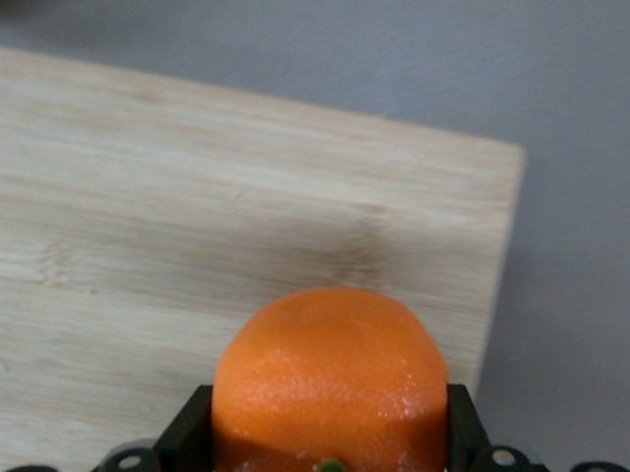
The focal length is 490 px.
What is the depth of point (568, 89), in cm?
20.8
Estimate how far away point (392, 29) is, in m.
0.204
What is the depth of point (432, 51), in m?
0.205
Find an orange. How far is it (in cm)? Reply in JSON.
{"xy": [330, 390], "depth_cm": 13.0}
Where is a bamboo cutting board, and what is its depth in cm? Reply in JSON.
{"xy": [137, 208], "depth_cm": 19.6}
